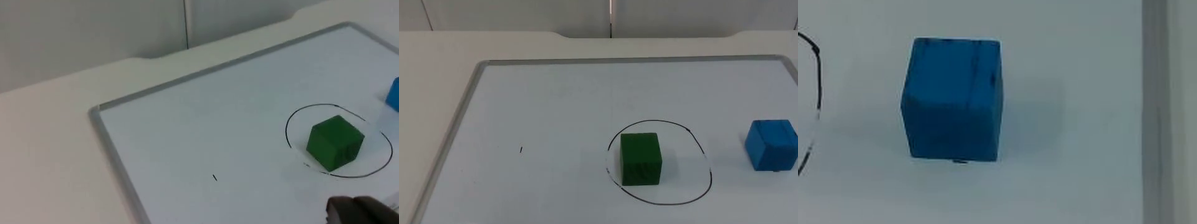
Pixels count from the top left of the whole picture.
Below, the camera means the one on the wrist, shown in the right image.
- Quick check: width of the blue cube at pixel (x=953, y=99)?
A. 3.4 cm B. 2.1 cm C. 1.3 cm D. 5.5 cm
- D
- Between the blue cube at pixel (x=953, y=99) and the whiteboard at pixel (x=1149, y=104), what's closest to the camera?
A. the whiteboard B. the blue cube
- B
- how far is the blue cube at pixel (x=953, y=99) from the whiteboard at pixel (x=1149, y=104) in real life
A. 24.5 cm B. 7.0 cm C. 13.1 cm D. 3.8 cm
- C
